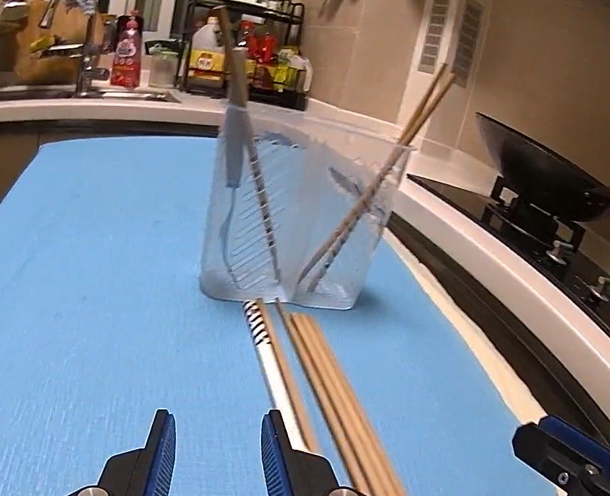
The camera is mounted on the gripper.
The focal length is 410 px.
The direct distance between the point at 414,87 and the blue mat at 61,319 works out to 122 cm.
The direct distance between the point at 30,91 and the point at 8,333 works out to 121 cm.
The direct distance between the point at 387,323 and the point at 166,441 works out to 29 cm.
